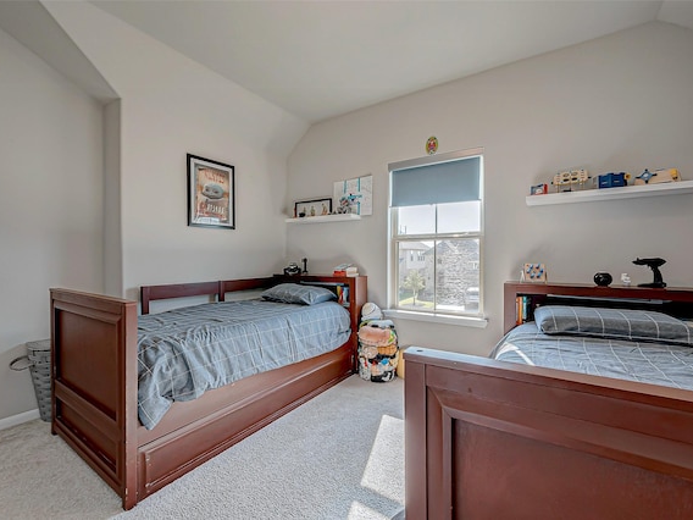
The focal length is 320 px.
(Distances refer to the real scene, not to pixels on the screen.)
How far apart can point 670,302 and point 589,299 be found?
16.1 inches

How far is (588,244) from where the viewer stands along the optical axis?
8.11 feet

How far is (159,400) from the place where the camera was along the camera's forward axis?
5.13ft

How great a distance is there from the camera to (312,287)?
11.0 ft

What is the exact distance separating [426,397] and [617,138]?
263 cm

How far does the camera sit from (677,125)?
2.24m

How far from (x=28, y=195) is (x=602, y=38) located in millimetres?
4386

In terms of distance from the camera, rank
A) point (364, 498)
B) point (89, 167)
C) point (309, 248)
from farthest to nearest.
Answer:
point (309, 248)
point (89, 167)
point (364, 498)

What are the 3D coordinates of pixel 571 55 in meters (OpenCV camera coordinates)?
(1.75, -1.59, 2.54)

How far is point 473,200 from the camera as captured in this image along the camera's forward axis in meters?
2.99

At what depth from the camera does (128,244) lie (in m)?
2.61

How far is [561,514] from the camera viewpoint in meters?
0.75

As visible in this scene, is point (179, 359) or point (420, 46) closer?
point (179, 359)

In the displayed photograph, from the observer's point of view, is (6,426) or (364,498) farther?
(6,426)

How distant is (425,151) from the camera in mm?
3197

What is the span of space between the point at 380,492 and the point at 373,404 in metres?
0.94

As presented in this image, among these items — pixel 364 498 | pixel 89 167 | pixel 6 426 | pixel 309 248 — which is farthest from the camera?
pixel 309 248

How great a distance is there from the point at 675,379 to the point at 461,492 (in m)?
1.04

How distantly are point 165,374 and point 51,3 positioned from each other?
94.1 inches

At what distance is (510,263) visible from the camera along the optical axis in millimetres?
2780

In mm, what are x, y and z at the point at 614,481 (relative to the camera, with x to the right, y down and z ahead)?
(567, 470, 696)

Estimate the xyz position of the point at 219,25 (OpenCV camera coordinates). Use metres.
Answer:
(-0.92, -1.68, 2.29)

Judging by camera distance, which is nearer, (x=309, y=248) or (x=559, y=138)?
(x=559, y=138)
